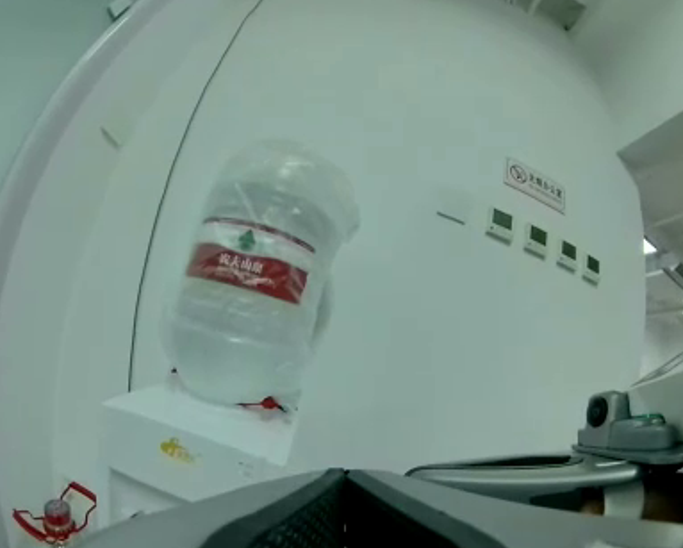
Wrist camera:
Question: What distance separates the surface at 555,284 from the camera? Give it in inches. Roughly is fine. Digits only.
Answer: 28

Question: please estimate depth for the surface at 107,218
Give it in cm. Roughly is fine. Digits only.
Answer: 62

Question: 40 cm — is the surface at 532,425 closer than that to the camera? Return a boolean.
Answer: false

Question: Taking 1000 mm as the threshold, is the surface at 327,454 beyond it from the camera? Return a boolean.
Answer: false

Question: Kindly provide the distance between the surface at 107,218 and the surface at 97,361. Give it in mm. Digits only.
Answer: 387

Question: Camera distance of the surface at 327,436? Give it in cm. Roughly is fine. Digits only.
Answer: 54

